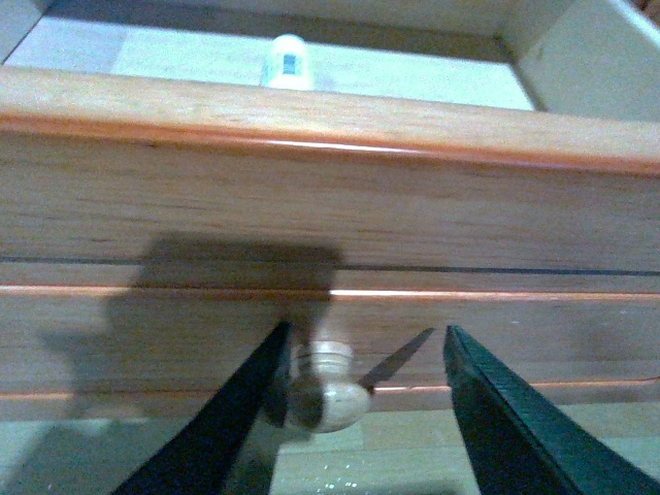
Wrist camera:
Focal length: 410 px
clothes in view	false
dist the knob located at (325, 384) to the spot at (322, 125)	6.7 cm
